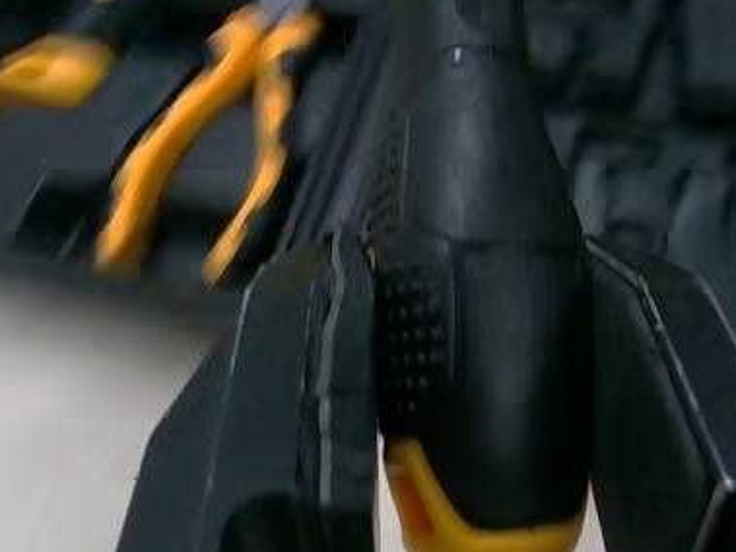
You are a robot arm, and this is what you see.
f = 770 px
Which object lies further away from the lens, point <218, 343> or point <515, 111>? point <515, 111>
Point <74, 164> or point <604, 389>: which one is nearer the camera? point <604, 389>
i need the depth for point <216, 469>
I need it in metres. Roughly is fine. Just the number. 0.06
How far from the camera would you say point <193, 96> is? I need it in metres. Roughly is fine. Just the number. 0.23
Point <150, 502>: more than 0.04 m from the lens or not? (Y/N) Y.
Report the point-to-point distance between point <515, 111> and point <193, 96>. I need it in metres. Roughly is fine. Just the number. 0.16
